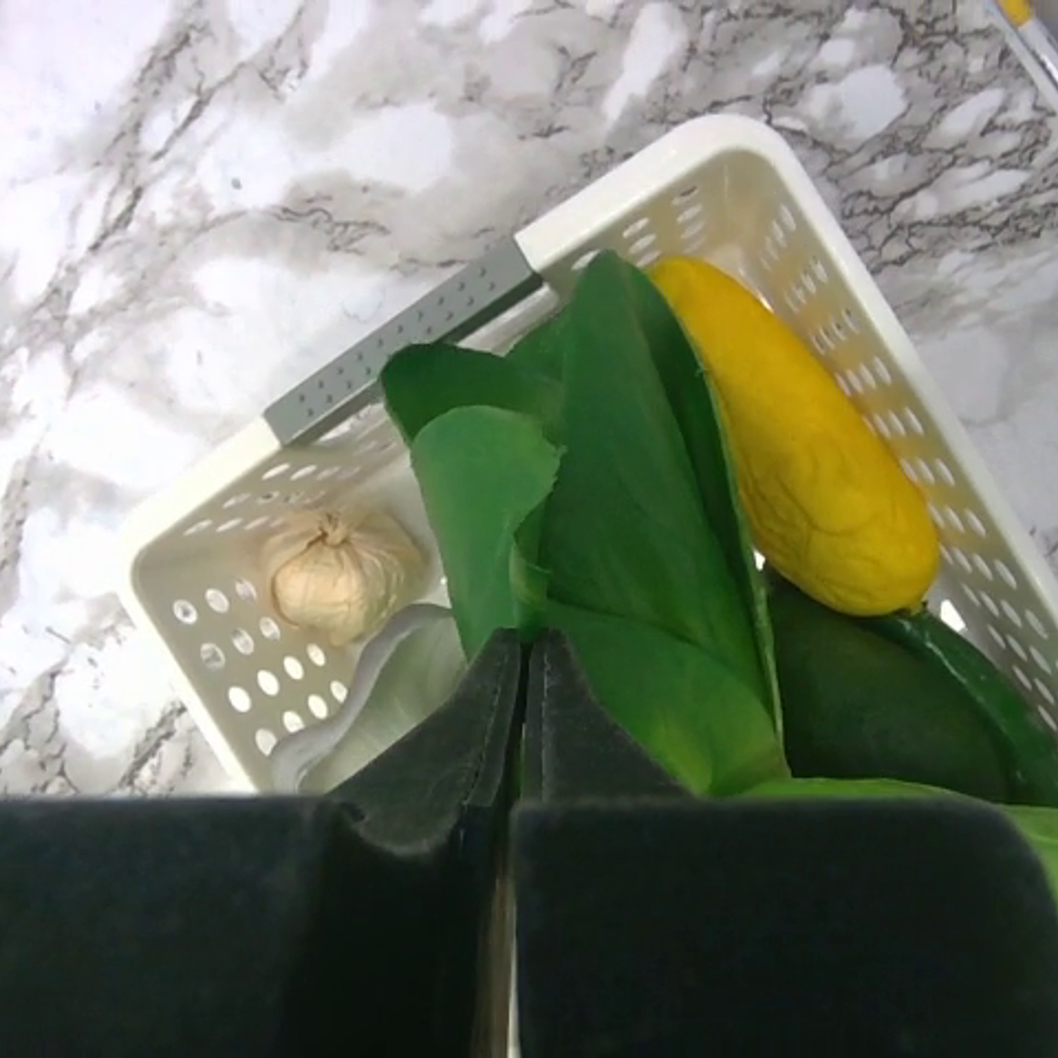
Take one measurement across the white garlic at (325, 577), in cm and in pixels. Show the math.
True span ~ 4.8 cm
Endpoints: (278, 616), (396, 520)
Span in the image = sqrt((396 - 278)**2 + (616 - 520)**2) = 152 px
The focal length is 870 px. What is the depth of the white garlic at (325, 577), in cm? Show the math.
Depth = focal length * true span / span in the image = 870 * 4.8 / 152 = 27.5 cm
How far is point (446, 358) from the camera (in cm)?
19.1
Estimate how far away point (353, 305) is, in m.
0.305
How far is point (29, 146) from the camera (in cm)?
31.7
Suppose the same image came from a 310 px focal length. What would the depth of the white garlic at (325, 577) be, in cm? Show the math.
Depth = focal length * true span / span in the image = 310 * 4.8 / 152 = 9.8 cm
